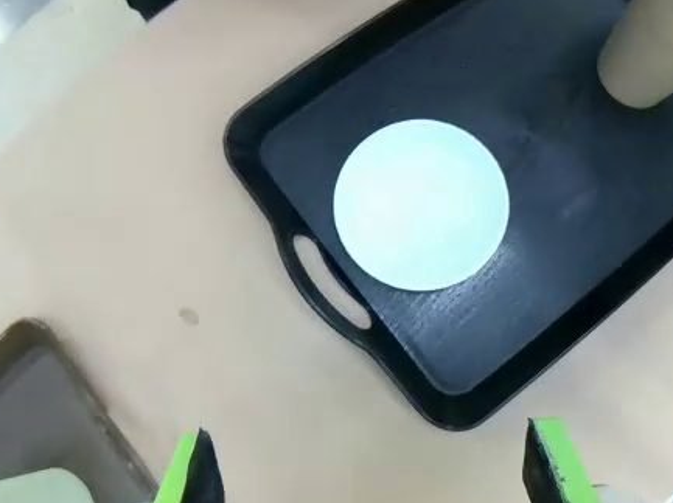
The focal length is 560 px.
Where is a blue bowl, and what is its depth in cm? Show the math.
Position in the image: (420, 202)
Edge pixels: (333, 205), (509, 205)
Apparent span = 509 − 333 = 176 px
Actual span ≈ 11.5 cm
Depth = focal length × actual span ÷ apparent span = 560 × 11.5 ÷ 176 = 36.6 cm
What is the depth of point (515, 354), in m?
0.411
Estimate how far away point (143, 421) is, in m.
0.398
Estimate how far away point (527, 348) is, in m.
0.411
